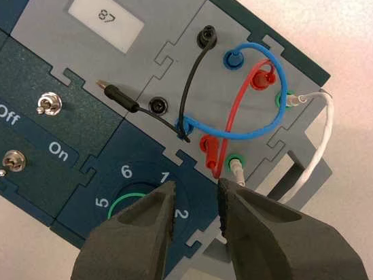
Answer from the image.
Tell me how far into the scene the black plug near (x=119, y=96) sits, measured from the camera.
~18.6 centimeters
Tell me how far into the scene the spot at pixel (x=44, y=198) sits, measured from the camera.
~22.3 centimeters
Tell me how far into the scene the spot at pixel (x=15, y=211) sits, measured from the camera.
~32.2 centimeters
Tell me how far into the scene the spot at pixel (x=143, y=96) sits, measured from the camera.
~20.6 centimeters
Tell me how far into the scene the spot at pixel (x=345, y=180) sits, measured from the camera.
~30.6 centimeters
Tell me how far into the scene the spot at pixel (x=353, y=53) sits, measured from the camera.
~28.1 centimeters
